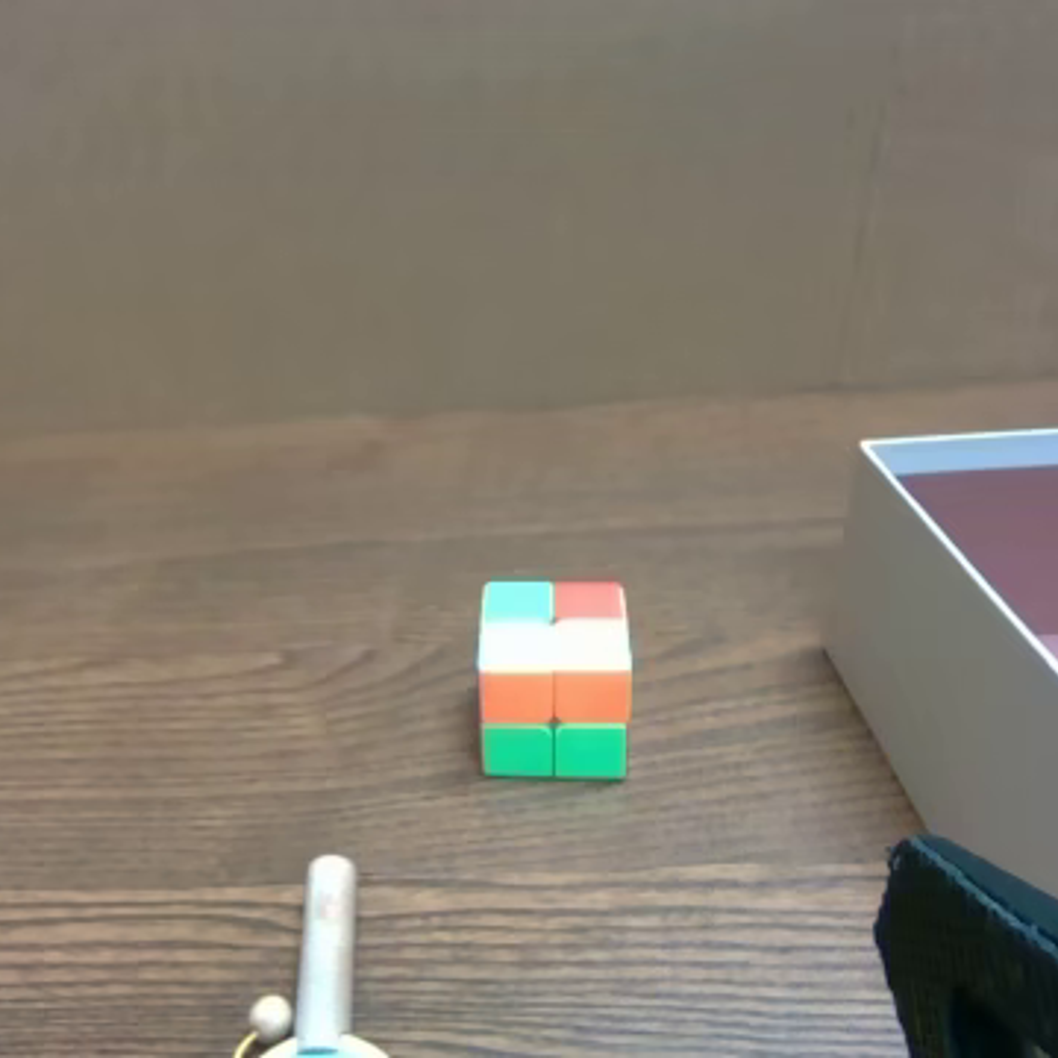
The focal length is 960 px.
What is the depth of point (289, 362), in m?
0.592
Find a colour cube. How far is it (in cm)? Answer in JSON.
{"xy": [553, 627], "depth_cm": 32.1}
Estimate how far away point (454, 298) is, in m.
0.570
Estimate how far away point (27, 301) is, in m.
0.575
